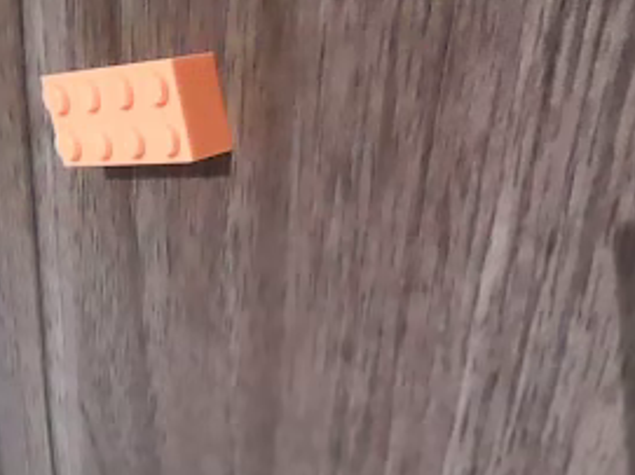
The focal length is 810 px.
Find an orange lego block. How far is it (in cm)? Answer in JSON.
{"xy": [153, 111], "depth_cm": 13.9}
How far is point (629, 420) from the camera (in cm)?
11.7
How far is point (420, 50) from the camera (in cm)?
11.7
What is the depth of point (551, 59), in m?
0.107
